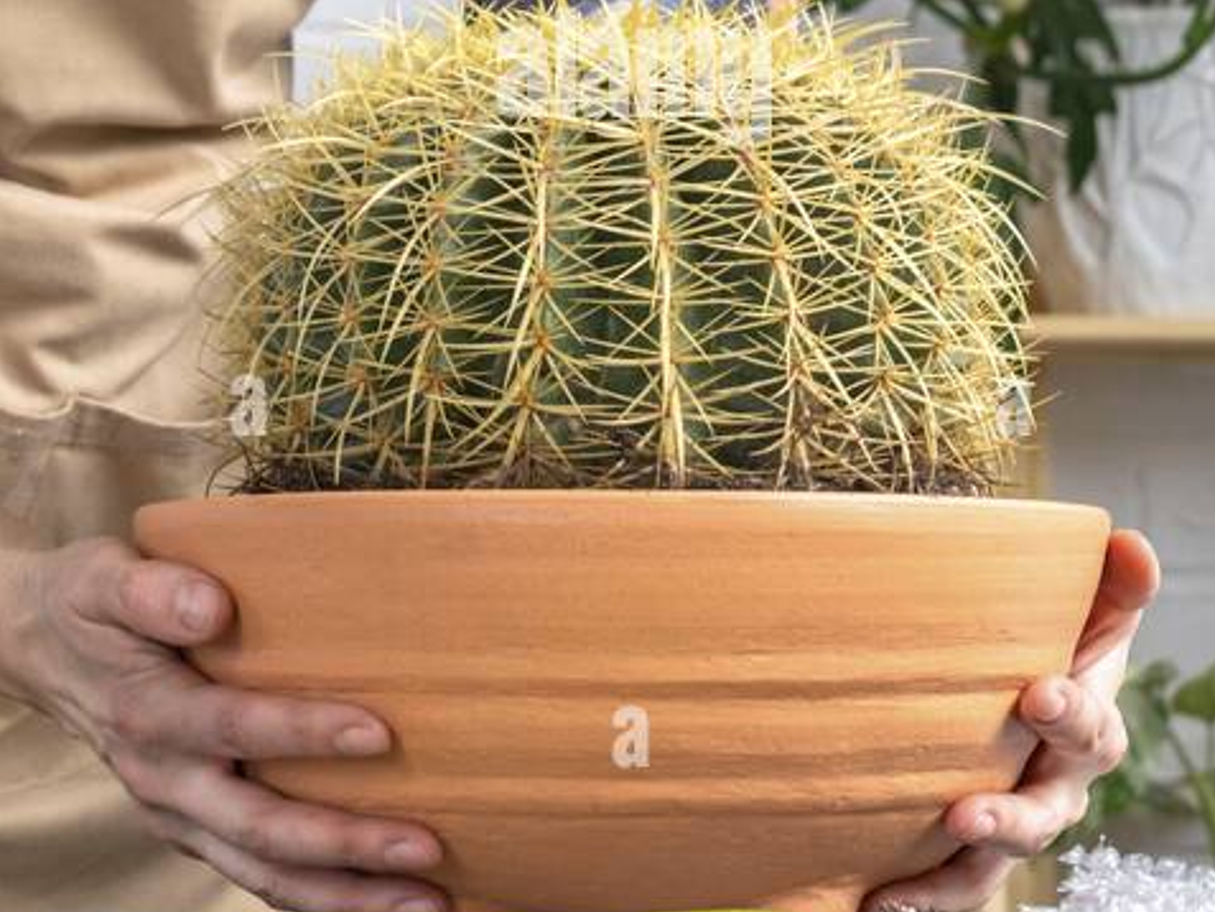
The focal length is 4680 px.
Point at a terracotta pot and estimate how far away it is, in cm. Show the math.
Location: (648, 676)
Edges: (199, 655), (1065, 663)
Apparent size = sqrt((1065 - 199)^2 + (663 - 655)^2) = 866 px
Physical size: about 26.2 cm
Distance = focal length * physical size / apparent size = 4680 * 26.2 / 866 = 141.6 cm
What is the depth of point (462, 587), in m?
1.389
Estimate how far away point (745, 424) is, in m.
1.434
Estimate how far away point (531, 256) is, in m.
1.432
